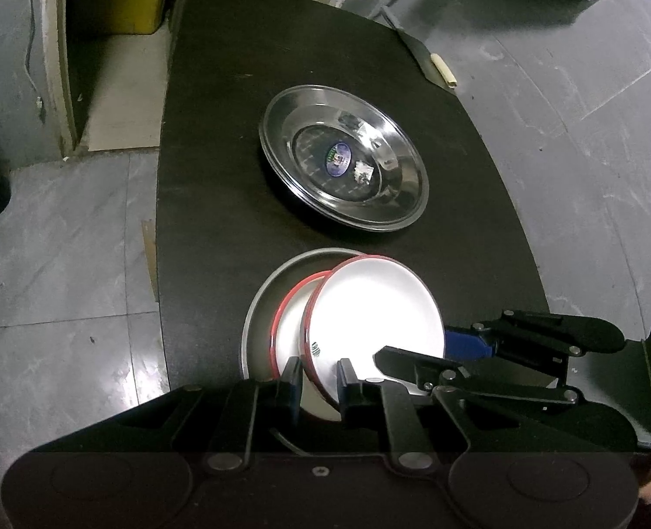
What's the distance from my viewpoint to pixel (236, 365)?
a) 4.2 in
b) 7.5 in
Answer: b
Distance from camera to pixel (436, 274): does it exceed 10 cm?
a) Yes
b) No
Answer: a
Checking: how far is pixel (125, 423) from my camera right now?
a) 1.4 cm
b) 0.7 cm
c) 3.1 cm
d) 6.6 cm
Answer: d
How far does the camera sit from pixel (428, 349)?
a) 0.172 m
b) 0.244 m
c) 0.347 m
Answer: a
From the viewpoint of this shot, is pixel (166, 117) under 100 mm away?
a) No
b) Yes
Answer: a
